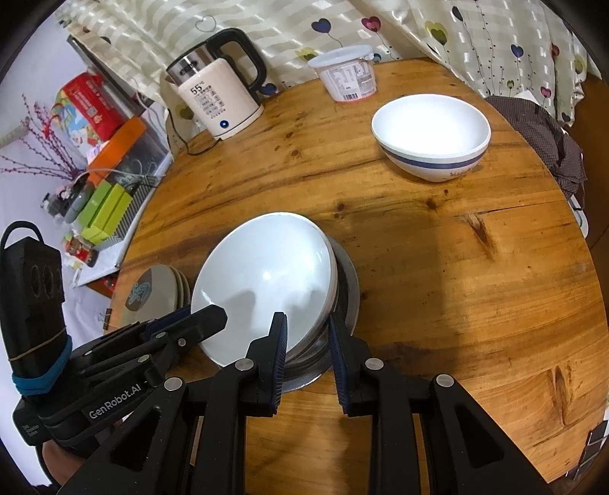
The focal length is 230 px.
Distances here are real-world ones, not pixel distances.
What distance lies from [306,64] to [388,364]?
0.64m

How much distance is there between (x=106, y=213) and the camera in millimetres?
480

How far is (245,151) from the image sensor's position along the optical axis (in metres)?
0.39

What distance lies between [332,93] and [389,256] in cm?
33.1

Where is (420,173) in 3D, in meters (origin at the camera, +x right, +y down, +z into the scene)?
(0.096, -0.070, 0.167)

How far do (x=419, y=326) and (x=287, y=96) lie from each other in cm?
55.7

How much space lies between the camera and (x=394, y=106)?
18.8 centimetres

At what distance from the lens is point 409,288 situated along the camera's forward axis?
166 mm

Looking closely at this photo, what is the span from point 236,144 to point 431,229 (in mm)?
405

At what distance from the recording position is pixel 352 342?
94 millimetres

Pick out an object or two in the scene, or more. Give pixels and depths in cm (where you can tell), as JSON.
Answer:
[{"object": "blue-striped bowl", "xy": [432, 137], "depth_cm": 19.0}, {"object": "steel bowl", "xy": [343, 282]}]

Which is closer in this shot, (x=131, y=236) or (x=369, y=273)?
(x=369, y=273)

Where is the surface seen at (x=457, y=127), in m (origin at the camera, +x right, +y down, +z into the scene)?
(0.153, -0.130, 0.169)

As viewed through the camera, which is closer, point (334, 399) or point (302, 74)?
point (334, 399)

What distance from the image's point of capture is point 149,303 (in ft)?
0.87

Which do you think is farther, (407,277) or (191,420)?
(407,277)

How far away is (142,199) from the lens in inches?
22.18

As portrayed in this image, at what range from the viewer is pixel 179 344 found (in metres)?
0.12
